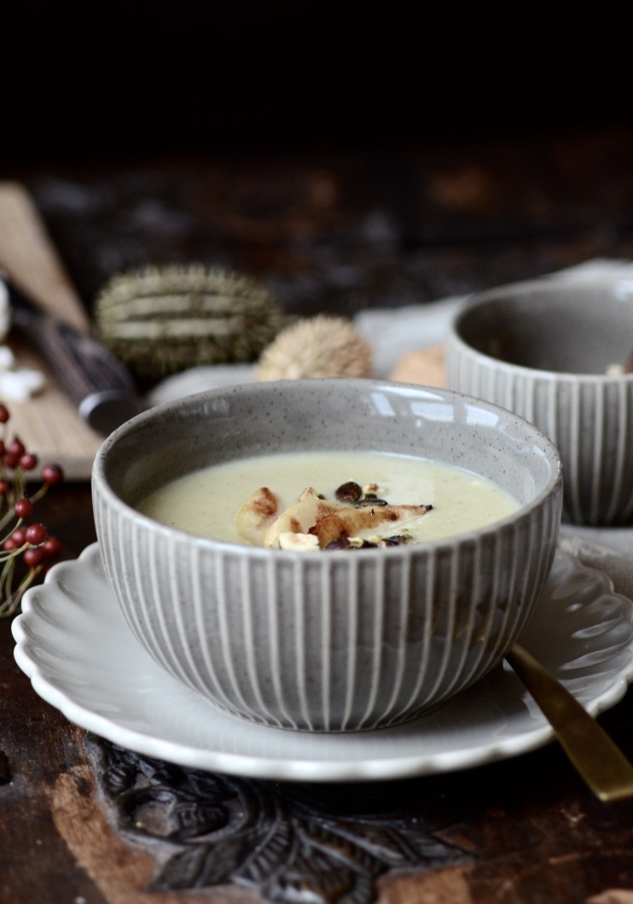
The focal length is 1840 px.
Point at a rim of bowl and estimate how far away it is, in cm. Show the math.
Pixel: (319, 554)
Edges: (91, 478), (560, 475)
Apparent span = √((560 − 91)² + (478 − 475)²) = 469 px
Real span ≈ 13.9 cm
Depth = focal length × real span / apparent span = 1840 × 13.9 / 469 = 54.5 cm
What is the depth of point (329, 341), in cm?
81.0
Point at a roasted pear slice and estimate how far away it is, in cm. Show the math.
Pixel: (363, 521)
Edges: (310, 531), (431, 507)
Apparent span = √((431 − 310)² + (531 − 507)²) = 123 px
Real span ≈ 3.9 cm
Depth = focal length × real span / apparent span = 1840 × 3.9 / 123 = 58.3 cm
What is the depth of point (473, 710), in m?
0.56
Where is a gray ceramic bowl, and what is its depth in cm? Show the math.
Pixel: (323, 597)
Edges: (103, 553), (551, 561)
Apparent span = √((551 − 103)² + (561 − 553)²) = 448 px
Real span ≈ 13.0 cm
Depth = focal length × real span / apparent span = 1840 × 13.0 / 448 = 53.4 cm
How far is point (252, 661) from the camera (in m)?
0.53
